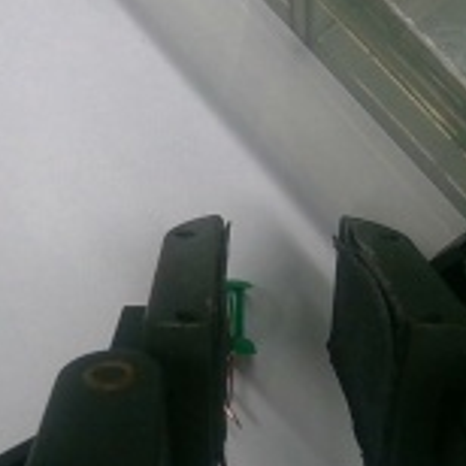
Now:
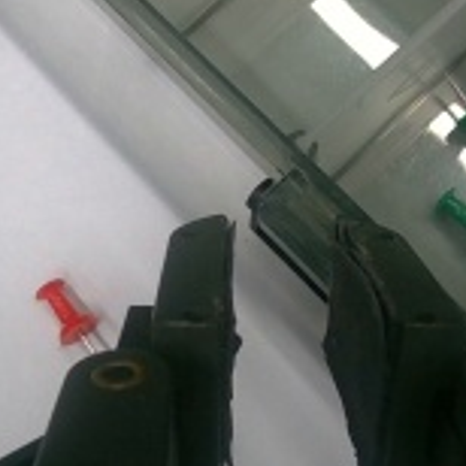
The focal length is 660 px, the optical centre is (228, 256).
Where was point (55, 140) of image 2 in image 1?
[179, 142]
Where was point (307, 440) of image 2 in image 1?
out of view
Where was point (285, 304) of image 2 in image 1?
hidden
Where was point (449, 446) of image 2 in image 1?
on the gripper
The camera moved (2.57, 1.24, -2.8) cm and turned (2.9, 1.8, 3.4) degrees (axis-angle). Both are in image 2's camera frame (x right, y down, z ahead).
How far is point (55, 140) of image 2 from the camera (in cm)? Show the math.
Same point in image 1: (179, 142)
Lens distortion: small
Corrected for the turn = (179, 142) rotated by (-2.9, -1.8, -3.4) degrees = (153, 180)
Shift in x = 153 − 55 = 98 px
Pixels from centre = 153 − 228 = -75 px
Depth = (focal length × move right − pixels from centre × move ahead) / shift = (660 × 2.57 − (-75) × (-2.8)) / 98 = (1696.2 − 210) / 98 = 1486.2 / 98 = 15.2 cm
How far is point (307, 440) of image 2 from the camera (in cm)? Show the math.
Same point in image 1: out of view, so can't triangulate
Depth by eye ≈ 13.8 cm
